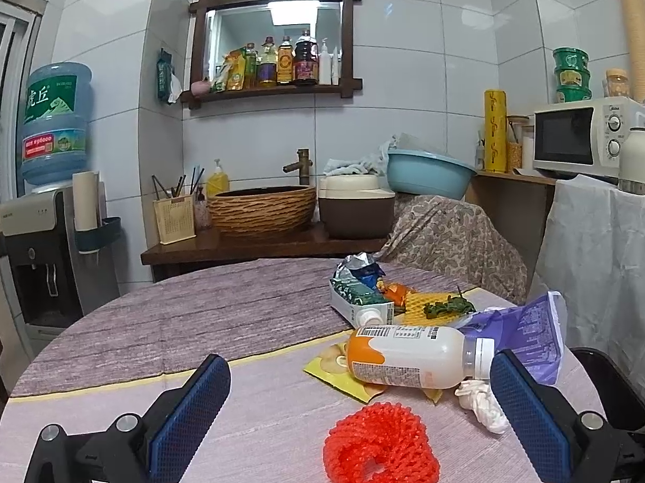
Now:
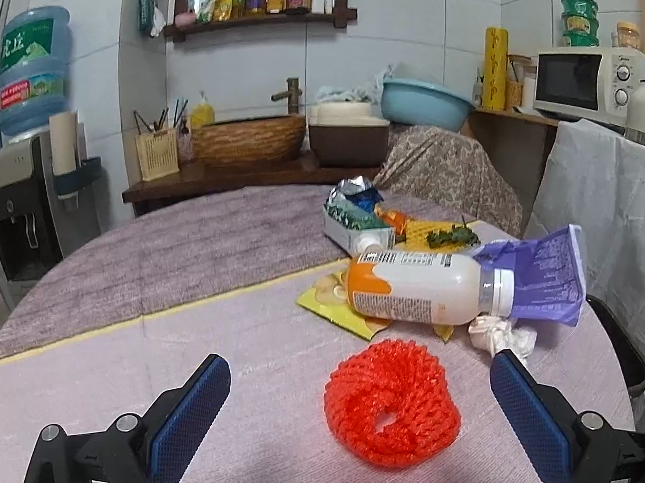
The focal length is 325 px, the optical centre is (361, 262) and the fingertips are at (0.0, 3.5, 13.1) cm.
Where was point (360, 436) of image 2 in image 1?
[350, 480]
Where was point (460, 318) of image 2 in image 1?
[446, 382]
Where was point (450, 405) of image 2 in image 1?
[429, 457]
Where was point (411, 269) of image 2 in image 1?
[402, 342]
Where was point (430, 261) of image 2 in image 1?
[419, 334]
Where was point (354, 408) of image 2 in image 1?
[346, 458]
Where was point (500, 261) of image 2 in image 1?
[488, 329]
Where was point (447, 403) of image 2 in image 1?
[426, 455]
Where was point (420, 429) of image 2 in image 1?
[400, 475]
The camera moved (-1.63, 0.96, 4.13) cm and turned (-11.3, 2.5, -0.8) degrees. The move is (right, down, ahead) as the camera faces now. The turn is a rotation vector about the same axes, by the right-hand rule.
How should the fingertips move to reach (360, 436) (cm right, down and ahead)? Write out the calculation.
Match in image 1: (350, 480)
Lens distortion: too large to triangulate
Depth: about 15.5 cm
Right of the camera: about 0.0 cm
Down from the camera: about 9.2 cm
Offset = (right, down, depth) - fingertips = (0.0, 9.2, 15.5) - (0.0, 3.5, 13.1) = (0.0, 5.7, 2.4) cm
Between the fingers? no
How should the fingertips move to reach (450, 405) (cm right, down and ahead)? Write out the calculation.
Match in image 1: (429, 457)
Lens distortion: large, but it mostly cancels out here
Without the rotation = (429, 457) rotated by (11.3, -2.5, 0.8) degrees = (407, 378)
Disparity in x = 407 - 450 = -43 px
Pixels from centre = 407 - 361 = 46 px
Depth = (focal length * move right - pixels from centre * move ahead) / disparity = (325 * (-1.63) - 46 * 4.13) / (-43) = (-529.75 - 189.98) / (-43) = -719.73 / (-43) = 16.7 cm
Right of the camera: about 5.1 cm
Down from the camera: about 8.1 cm
Offset = (right, down, depth) - fingertips = (5.1, 8.1, 16.7) - (0.0, 3.5, 13.1) = (5.1, 4.6, 3.6) cm
Between the fingers? no
